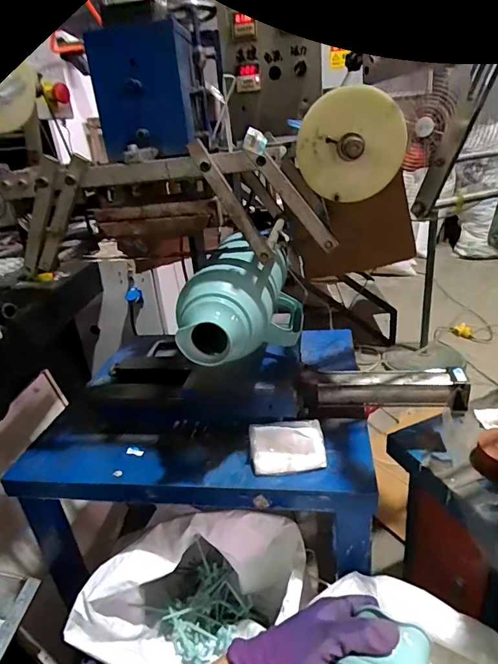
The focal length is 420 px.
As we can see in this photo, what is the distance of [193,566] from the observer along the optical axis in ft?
3.684

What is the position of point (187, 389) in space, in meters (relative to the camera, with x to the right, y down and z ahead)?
(-0.118, 0.111, 0.810)

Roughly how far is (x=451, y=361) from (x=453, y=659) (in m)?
1.792

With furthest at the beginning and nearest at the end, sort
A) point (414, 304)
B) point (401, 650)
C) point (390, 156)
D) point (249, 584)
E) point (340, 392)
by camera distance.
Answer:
point (414, 304), point (249, 584), point (340, 392), point (390, 156), point (401, 650)

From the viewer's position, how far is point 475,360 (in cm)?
223.4

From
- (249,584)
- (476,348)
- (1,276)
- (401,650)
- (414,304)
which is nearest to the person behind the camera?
(401,650)

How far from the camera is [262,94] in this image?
2.731 ft

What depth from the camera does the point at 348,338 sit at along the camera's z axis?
113.4 cm

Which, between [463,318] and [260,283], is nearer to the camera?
[260,283]

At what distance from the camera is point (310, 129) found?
0.544 meters

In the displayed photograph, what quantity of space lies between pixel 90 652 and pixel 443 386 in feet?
2.579

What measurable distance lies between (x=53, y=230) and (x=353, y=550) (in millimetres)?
684

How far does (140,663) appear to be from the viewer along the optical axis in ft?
2.527

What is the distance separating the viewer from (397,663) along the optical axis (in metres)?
0.358

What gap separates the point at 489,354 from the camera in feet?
7.518

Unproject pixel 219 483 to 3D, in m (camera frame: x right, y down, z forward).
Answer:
(-0.048, 0.247, 0.695)

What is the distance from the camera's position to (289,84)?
0.818 meters

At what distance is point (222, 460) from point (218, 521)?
0.472 feet

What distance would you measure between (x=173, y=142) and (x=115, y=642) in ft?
2.837

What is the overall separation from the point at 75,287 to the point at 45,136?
586mm

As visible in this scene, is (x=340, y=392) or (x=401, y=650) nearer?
(x=401, y=650)

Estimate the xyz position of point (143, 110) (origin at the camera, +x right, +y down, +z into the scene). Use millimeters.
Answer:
(-142, -296, 568)

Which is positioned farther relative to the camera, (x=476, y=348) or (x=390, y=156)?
(x=476, y=348)
